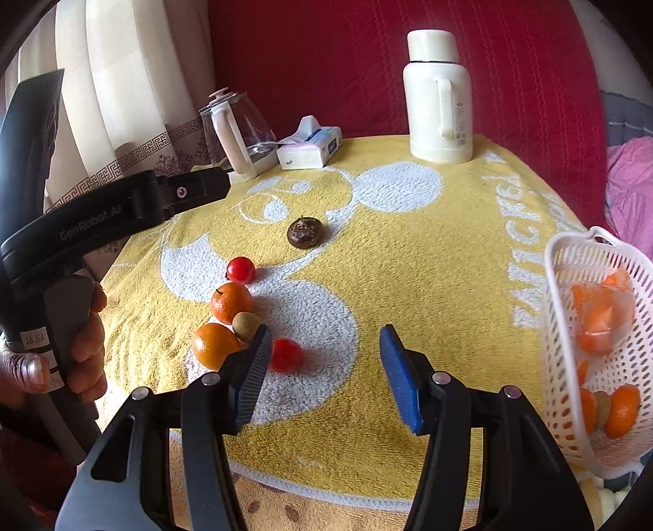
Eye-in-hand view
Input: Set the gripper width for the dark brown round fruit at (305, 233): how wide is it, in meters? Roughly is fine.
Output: 0.04
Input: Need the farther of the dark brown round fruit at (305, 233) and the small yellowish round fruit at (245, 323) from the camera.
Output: dark brown round fruit
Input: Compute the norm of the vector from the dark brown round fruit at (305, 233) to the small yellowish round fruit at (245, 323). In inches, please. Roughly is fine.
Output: 5
